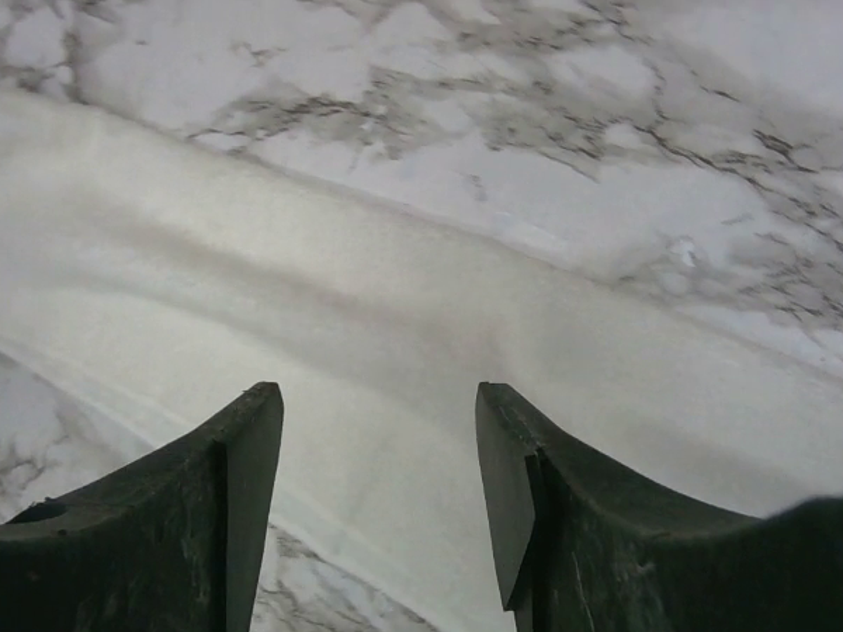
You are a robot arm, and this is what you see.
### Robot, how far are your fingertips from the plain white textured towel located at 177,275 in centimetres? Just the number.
20.7

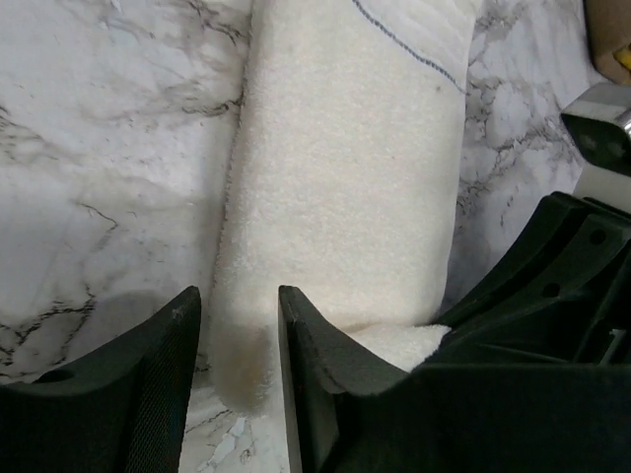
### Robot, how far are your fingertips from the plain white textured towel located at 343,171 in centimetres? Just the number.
8.4

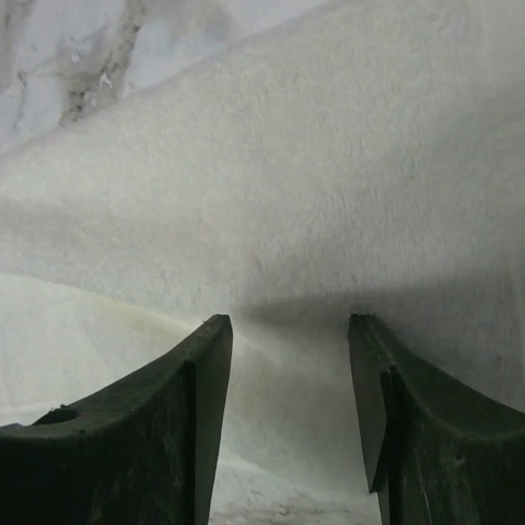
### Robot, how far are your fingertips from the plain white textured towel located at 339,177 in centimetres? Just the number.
4.7

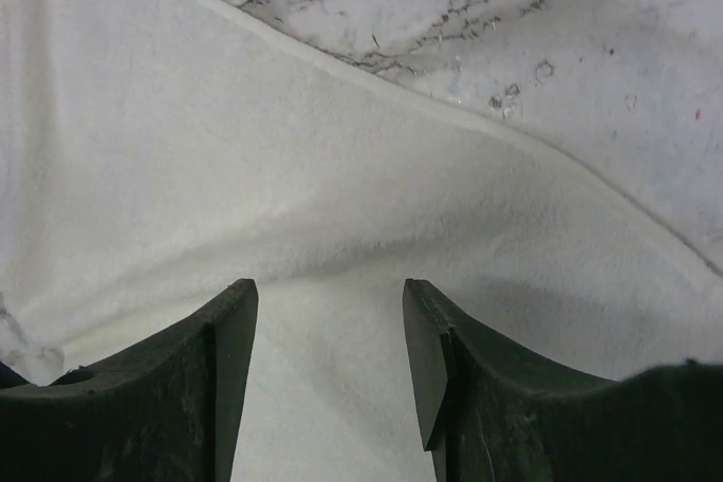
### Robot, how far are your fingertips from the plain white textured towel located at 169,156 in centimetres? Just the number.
15.7

